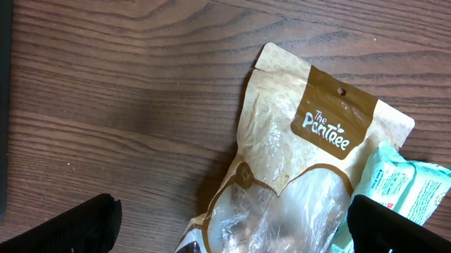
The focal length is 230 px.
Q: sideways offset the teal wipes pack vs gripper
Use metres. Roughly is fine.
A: Right: 0.14 m
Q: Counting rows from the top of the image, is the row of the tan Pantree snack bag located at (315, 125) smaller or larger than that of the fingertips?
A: Smaller
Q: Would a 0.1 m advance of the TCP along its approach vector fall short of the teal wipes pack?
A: No
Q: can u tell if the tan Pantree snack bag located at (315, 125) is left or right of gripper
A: Right
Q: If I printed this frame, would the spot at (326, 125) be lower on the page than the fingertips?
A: No
